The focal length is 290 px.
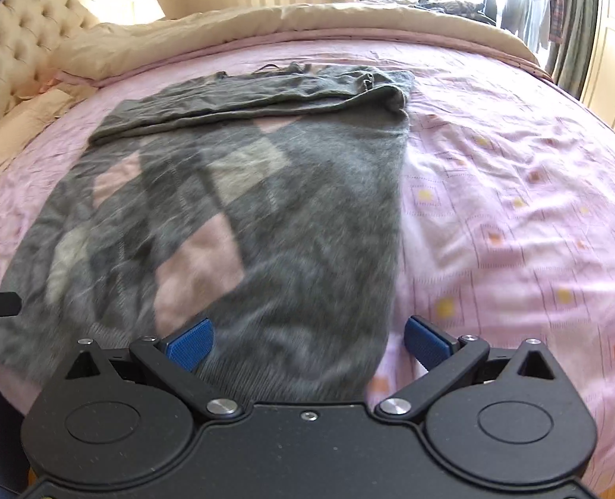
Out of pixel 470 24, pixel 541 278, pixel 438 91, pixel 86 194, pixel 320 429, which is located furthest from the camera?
pixel 470 24

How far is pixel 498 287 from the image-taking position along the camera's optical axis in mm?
141

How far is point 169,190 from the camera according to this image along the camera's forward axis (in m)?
0.219

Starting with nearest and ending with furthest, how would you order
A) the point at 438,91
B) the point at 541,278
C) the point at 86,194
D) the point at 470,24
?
the point at 541,278
the point at 86,194
the point at 438,91
the point at 470,24

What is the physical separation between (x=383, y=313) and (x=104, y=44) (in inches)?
49.77

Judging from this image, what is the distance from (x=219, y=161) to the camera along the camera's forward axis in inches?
9.20

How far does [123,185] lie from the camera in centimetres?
23.4

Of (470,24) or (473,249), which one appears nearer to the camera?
(473,249)

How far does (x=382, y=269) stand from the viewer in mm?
148

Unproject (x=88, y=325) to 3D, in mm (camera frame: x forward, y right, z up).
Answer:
(145, -140, -48)

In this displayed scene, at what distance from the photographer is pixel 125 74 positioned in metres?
0.697

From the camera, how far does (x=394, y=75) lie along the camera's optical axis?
342 millimetres

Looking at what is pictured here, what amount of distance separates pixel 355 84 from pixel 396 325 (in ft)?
0.928

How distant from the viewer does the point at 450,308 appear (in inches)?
5.52

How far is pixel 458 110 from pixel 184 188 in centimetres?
30.6

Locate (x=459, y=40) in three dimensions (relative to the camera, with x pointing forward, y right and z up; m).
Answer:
(0.601, 0.433, 0.604)

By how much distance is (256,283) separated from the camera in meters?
0.156

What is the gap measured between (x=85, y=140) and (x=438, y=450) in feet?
1.790

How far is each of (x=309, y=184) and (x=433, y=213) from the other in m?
0.086

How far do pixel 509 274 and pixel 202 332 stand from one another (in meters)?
0.168

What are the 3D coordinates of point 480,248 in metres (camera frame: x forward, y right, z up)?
(0.158, 0.105, 0.001)

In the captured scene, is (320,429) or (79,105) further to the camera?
(79,105)
